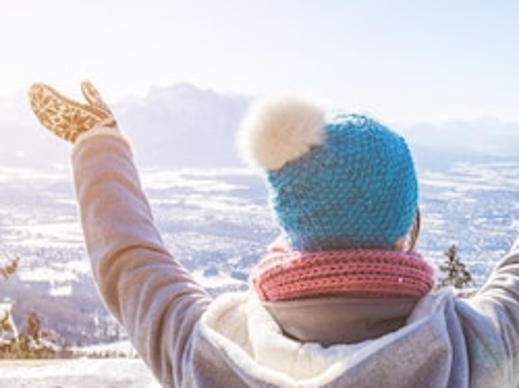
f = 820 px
Distance between the white pom pom at (281, 131) and the blue knit beanie at (331, 175) please
Roughly is fine. Don't use digits.
nine centimetres
Find the depth of the white pom pom. Roughly is fine. Don't use digits.
one hundred five centimetres
Work out how far the spot at pixel (436, 341) is from the camera's viewpoint. Roughly is fine. Don't use digits.
one hundred centimetres
